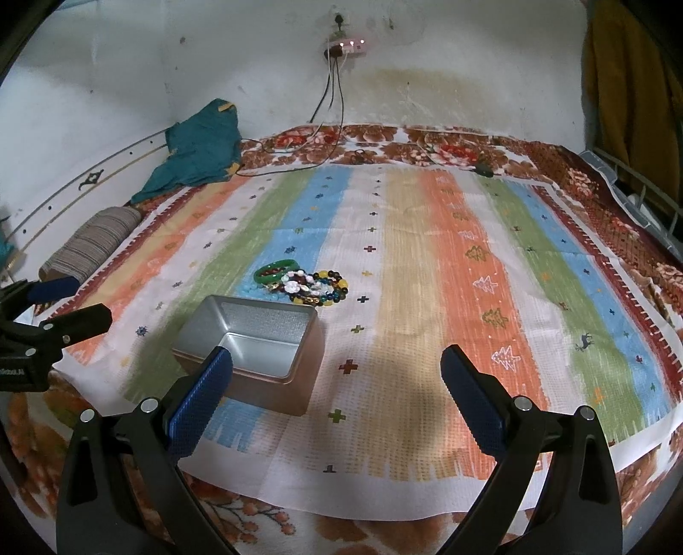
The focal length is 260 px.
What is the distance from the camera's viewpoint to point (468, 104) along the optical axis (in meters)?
0.826

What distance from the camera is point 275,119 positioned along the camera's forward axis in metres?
1.030

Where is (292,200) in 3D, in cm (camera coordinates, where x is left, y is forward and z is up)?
(12.2, 63.4, 19.7)

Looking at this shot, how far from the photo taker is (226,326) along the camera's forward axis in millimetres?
319

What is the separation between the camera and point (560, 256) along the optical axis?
0.405 m

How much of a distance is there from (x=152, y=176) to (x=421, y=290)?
43.16 inches

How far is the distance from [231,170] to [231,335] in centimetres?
79.0

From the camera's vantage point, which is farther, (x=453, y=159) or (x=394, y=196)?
(x=453, y=159)

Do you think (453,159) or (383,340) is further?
(453,159)

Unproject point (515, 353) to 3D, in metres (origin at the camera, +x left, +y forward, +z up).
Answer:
(-0.217, 0.265, -0.093)

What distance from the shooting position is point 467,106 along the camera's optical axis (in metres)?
0.834

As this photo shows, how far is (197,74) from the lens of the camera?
0.880 m

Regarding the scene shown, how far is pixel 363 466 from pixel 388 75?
1198mm

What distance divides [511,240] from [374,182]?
39.3cm

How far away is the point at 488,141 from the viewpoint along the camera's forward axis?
2.829 feet

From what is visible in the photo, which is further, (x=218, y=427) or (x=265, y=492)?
(x=218, y=427)

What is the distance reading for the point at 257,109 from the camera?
1005 millimetres
